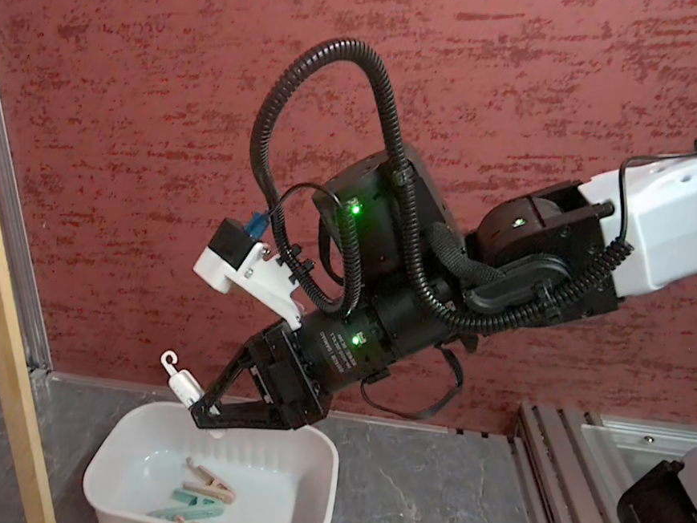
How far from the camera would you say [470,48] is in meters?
0.633

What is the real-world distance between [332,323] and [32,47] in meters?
0.561

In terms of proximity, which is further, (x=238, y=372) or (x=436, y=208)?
(x=238, y=372)

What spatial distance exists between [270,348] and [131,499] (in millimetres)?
309

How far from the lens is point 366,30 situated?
2.062 ft

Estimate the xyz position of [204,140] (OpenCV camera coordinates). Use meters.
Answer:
(-0.185, -0.144, 0.676)

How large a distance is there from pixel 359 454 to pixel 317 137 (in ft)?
1.185

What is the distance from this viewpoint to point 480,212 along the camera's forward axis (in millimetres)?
694

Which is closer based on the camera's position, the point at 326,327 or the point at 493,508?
the point at 326,327

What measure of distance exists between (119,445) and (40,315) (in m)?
0.351

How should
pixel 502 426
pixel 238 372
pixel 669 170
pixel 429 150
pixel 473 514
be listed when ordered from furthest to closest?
pixel 502 426 → pixel 429 150 → pixel 473 514 → pixel 238 372 → pixel 669 170

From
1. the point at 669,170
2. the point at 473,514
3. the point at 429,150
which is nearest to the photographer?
the point at 669,170

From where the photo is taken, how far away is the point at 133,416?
1.890 ft

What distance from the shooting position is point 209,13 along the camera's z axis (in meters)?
0.625

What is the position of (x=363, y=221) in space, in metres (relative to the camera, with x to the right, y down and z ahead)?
(0.006, -0.022, 0.350)

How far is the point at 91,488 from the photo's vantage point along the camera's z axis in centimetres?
47.7

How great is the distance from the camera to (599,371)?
0.760 m

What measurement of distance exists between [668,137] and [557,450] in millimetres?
341

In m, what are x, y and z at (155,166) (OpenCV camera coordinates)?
(-0.257, -0.119, 0.690)

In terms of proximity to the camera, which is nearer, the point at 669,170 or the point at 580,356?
the point at 669,170

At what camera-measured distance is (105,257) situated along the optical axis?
2.427 ft

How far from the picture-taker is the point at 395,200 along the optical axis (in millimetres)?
347

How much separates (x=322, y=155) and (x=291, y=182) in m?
0.050
